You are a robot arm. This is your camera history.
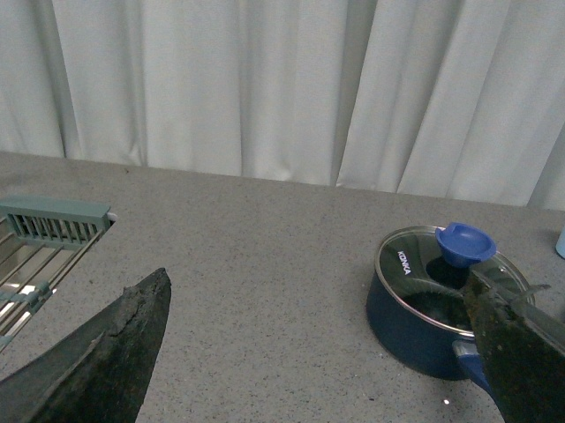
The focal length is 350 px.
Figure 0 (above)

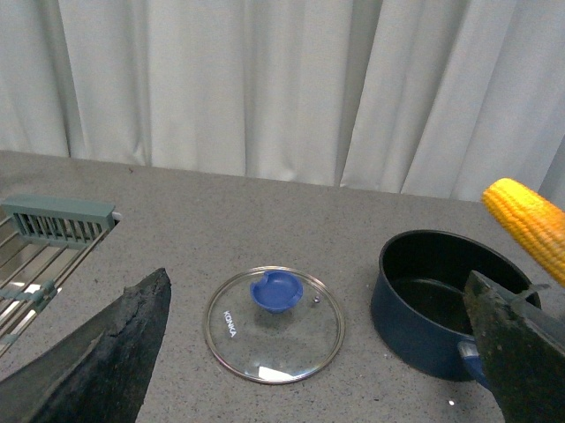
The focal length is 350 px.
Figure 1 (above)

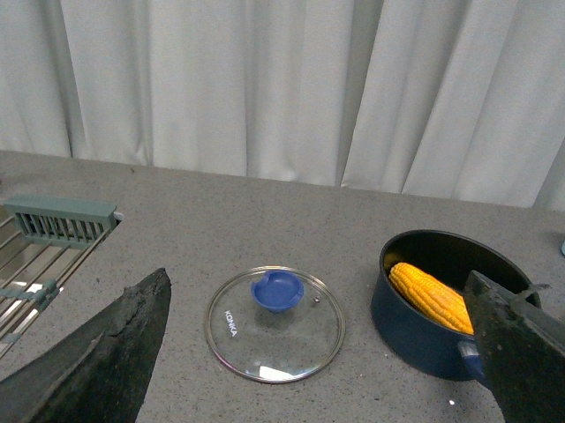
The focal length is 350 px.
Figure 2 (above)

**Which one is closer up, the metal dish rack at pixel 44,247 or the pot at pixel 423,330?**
pot

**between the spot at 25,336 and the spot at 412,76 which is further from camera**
spot at 412,76

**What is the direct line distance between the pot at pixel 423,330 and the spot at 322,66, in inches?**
17.7

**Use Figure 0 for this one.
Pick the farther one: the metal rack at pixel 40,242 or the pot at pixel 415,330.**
metal rack

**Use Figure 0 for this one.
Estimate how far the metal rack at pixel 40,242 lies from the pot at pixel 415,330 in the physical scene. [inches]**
24.6

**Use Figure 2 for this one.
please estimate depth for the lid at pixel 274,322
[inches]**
16.8

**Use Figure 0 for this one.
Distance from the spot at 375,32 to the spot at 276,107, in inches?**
8.1

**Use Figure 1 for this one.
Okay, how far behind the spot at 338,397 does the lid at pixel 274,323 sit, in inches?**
2.8

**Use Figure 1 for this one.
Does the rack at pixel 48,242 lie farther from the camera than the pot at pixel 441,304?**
Yes.

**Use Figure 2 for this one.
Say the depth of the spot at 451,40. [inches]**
22.4

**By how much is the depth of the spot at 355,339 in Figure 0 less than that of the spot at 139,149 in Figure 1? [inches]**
13.3

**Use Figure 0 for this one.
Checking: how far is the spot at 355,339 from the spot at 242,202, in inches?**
13.2

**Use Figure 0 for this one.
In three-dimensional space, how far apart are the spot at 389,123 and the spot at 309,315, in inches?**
15.7

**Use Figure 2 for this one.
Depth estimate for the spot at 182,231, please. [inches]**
22.6

